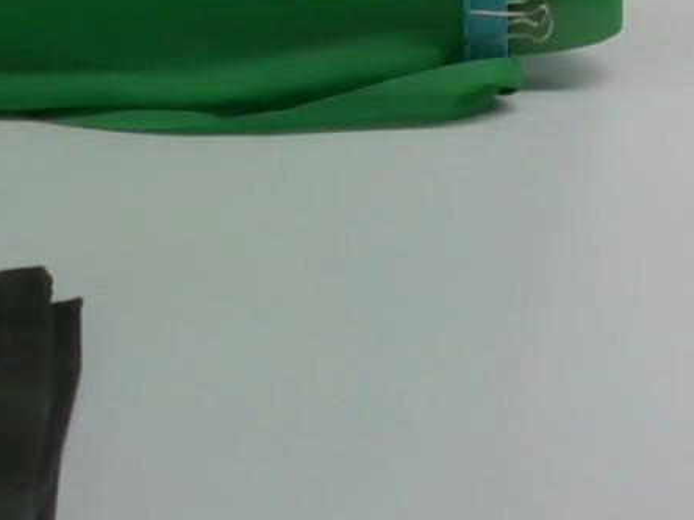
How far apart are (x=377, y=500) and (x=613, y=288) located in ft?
0.52

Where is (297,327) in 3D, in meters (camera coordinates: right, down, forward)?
(-0.017, 0.024, 0.499)

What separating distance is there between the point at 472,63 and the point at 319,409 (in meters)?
0.26

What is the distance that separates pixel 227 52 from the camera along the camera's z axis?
66.1cm

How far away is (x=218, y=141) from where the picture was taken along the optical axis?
0.64 metres

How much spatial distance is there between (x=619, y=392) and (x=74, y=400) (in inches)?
6.94

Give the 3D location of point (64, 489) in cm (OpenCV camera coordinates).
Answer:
(-8.3, 6.8, 40.9)

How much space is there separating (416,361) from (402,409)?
30 millimetres

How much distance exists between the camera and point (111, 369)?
469mm

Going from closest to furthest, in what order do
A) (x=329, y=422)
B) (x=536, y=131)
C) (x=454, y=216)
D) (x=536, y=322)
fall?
(x=329, y=422) < (x=536, y=322) < (x=454, y=216) < (x=536, y=131)

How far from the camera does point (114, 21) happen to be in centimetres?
65.3

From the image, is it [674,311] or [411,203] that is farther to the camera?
[411,203]

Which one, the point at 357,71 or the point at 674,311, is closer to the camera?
the point at 674,311

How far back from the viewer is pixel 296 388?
1.520ft

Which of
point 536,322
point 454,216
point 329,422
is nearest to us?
point 329,422

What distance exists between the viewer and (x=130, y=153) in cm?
62.7

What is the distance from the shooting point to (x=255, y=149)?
2.079 ft

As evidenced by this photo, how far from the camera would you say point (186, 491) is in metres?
0.41

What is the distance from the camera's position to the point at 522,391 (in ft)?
1.53

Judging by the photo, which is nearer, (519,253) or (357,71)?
(519,253)

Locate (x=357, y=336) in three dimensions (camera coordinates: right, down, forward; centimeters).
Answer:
(0.4, 2.7, 49.4)

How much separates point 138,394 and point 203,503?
6.3cm

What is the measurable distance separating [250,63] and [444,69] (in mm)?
88
